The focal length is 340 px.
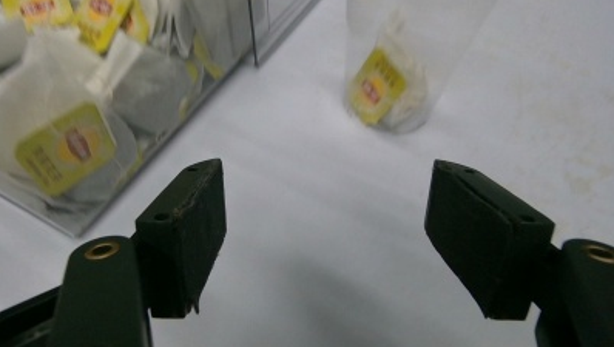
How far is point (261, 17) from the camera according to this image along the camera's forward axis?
187mm

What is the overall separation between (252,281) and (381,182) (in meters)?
0.08

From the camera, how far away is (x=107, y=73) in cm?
13.1

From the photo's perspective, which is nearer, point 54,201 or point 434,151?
point 54,201

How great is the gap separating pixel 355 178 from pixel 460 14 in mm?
81

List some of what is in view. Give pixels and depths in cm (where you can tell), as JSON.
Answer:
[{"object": "yellow tag", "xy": [374, 90], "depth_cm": 16.5}, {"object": "cup", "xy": [415, 50], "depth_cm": 13.6}, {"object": "clear box", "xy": [128, 102]}]

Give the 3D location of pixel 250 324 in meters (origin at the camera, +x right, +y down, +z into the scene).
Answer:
(-0.022, 0.058, 0.129)

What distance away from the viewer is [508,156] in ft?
0.58

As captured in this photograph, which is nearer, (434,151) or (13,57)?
(13,57)

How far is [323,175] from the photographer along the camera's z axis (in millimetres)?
166

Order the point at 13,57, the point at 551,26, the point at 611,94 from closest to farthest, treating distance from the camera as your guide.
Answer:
the point at 13,57
the point at 611,94
the point at 551,26

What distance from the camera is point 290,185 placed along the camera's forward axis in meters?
0.16

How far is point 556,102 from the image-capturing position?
197mm

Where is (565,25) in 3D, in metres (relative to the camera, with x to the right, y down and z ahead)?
(0.183, -0.105, 0.240)

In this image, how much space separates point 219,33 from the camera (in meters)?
0.17

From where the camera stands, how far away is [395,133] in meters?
0.18

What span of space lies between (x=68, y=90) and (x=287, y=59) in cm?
13.1

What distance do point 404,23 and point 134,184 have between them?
0.451 feet
